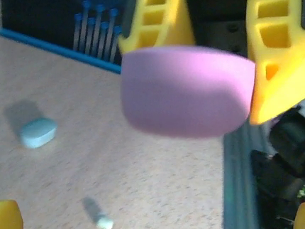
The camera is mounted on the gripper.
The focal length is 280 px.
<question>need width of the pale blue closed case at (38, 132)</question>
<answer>I'd say 5.7 cm.</answer>
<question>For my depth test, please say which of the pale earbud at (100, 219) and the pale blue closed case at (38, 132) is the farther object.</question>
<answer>That's the pale blue closed case.</answer>
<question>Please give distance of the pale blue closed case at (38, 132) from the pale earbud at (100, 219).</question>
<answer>Straight line: 17.1 cm.</answer>
